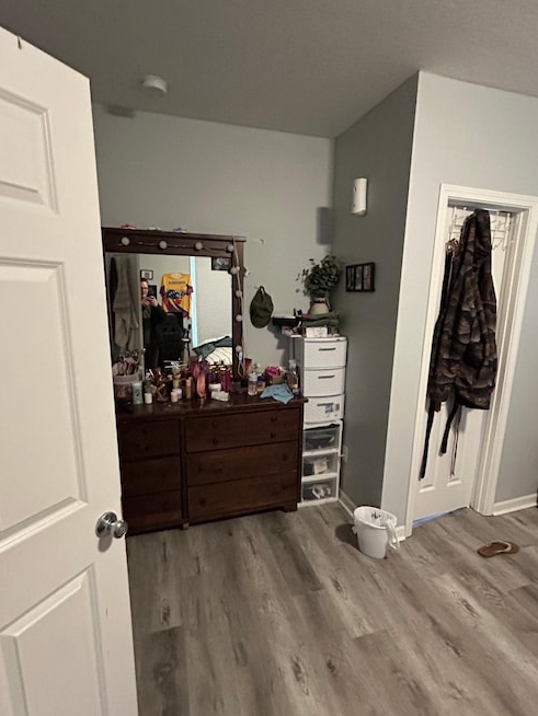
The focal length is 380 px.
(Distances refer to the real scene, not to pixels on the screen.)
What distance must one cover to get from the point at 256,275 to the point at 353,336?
82 centimetres

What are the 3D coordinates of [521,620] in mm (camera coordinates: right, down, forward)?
(1215, 1266, 1741)

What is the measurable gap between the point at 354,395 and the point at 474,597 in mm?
1284

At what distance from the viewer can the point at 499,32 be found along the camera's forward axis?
1.58 m

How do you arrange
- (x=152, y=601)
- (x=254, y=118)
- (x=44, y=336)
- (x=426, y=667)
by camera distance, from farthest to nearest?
1. (x=254, y=118)
2. (x=152, y=601)
3. (x=426, y=667)
4. (x=44, y=336)

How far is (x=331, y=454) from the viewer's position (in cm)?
273

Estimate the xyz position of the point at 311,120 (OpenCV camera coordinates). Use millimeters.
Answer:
(281, -1508, 2504)

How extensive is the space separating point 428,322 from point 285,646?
69.4 inches

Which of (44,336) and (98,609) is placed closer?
(44,336)

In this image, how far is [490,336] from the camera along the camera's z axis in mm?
2199

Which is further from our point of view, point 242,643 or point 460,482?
point 460,482

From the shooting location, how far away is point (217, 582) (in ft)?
6.50

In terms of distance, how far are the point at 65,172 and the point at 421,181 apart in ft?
5.61

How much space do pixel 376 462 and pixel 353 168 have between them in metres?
1.90

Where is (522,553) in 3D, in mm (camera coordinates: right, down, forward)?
(1526, 1180, 2192)

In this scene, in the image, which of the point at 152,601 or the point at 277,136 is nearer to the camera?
the point at 152,601

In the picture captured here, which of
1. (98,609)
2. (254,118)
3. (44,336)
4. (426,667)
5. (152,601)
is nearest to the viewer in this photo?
(44,336)

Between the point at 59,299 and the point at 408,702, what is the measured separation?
6.02 ft

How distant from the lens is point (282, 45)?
176 cm

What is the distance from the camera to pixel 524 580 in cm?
198

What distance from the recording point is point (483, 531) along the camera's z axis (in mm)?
2405

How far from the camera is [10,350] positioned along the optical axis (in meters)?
0.81

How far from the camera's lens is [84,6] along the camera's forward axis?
5.21 feet
